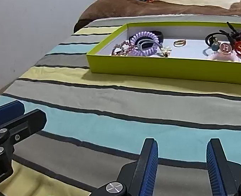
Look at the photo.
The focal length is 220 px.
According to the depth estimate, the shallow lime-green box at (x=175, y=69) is 28 centimeters from the camera.
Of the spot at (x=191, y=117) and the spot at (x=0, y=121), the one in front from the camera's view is the spot at (x=0, y=121).
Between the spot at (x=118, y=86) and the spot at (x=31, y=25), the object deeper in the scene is the spot at (x=31, y=25).
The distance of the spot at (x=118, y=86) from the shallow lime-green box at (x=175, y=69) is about 9 centimeters.
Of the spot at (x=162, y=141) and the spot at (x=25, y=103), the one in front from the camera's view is the spot at (x=162, y=141).
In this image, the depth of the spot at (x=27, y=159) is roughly 24 centimeters.
